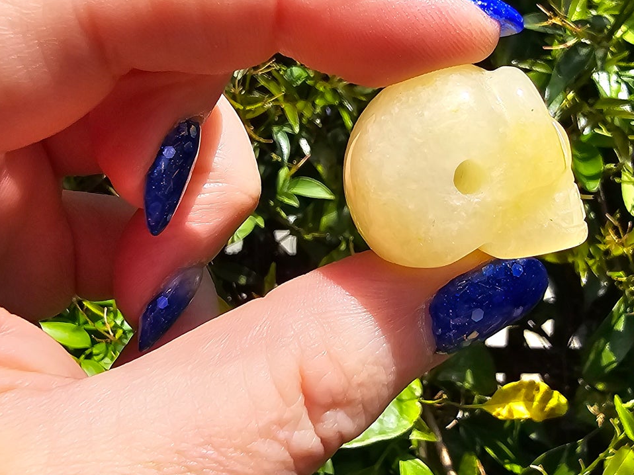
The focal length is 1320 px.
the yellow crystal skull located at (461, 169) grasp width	2.9 cm
